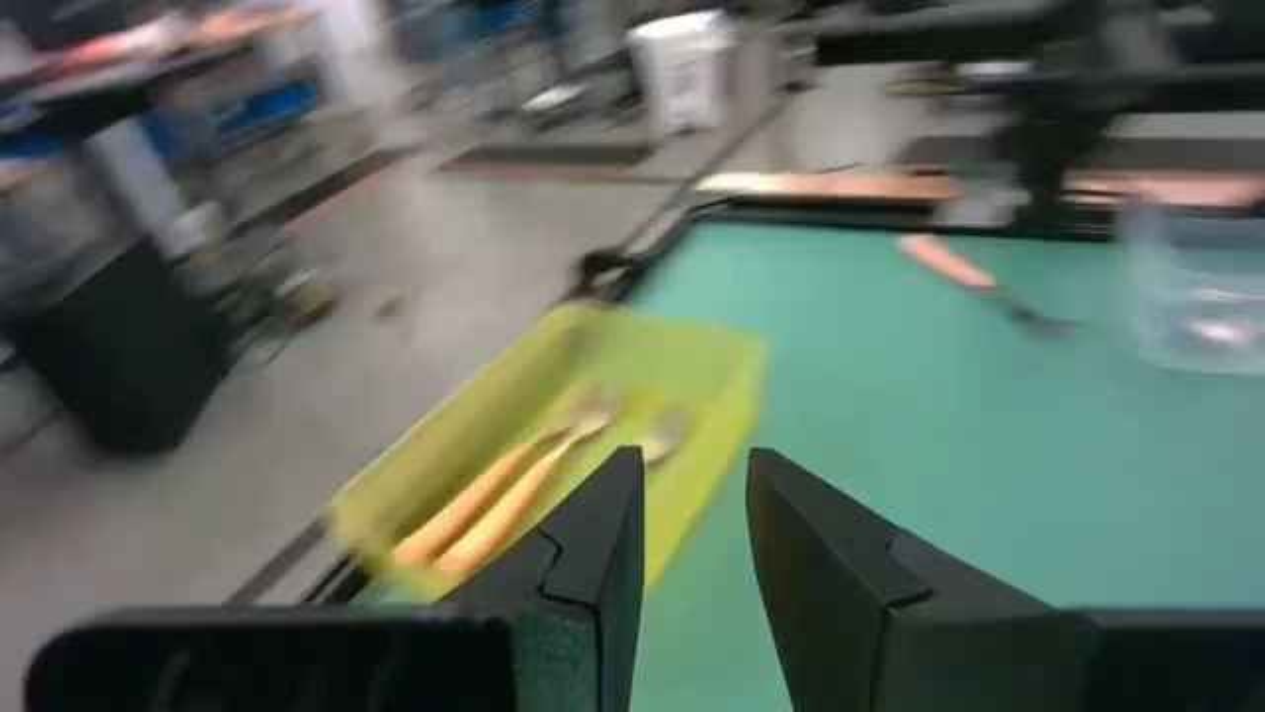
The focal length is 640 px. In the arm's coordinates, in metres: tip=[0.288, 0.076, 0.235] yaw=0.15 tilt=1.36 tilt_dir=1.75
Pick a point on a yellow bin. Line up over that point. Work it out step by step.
Yellow bin: at (680, 386)
Going straight down, the gripper lands: below the image
Error right in the image ≈ -0.008 m
Error up in the image ≈ 0.333 m
Image right, in the arm's axes = (cos(yaw), sin(yaw)) = (cos(0.15), sin(0.15)) = (0.989, 0.149)
Image up, in the arm's axes = (-sin(yaw), cos(yaw)) = (-0.149, 0.989)
Move = error right × image right + error up × image up = -0.008 × (0.989, 0.149) + 0.333 × (-0.149, 0.989) = (-0.058, 0.328) m
New position = tip + move = (0.288, 0.076) + (-0.058, 0.328) = (0.230, 0.404) m
Distance to move = √((-0.058)² + 0.328²) = 0.333 m
Lined up before moving (within 0.02 m)? 0.333 ≥ 0.02, so no
